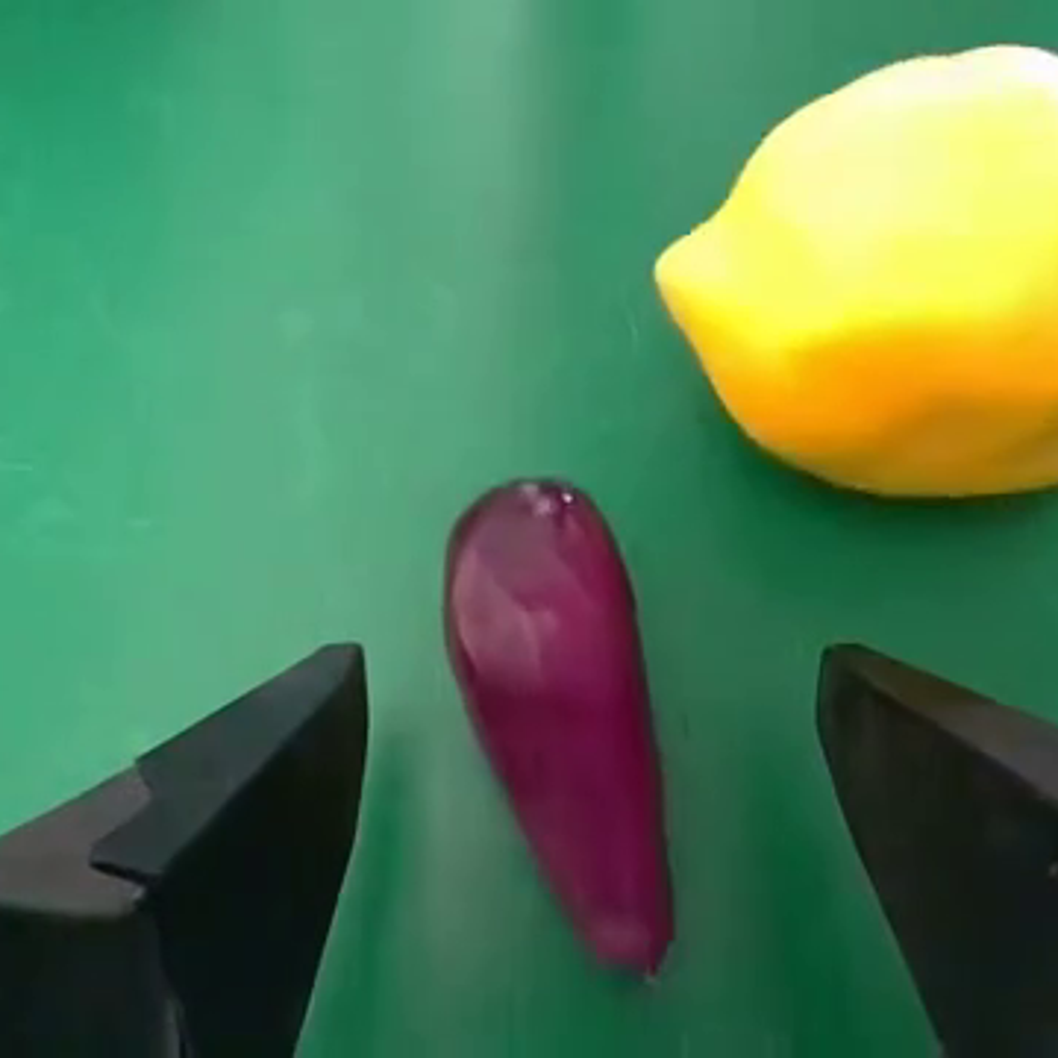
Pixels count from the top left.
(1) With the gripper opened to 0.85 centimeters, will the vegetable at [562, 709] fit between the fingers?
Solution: No
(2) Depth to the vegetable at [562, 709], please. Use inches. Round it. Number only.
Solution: 4
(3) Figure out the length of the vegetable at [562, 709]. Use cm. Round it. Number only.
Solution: 6
